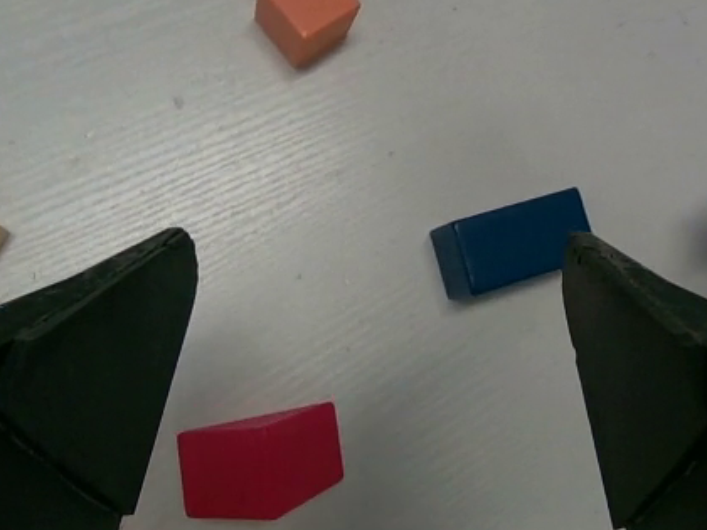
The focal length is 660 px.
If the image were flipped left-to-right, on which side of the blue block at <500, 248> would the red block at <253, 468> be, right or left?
Right
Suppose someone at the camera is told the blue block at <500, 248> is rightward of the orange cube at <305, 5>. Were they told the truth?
Yes
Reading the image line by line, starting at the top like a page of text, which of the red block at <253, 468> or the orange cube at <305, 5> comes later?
The red block
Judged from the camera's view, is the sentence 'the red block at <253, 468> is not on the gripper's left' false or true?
False
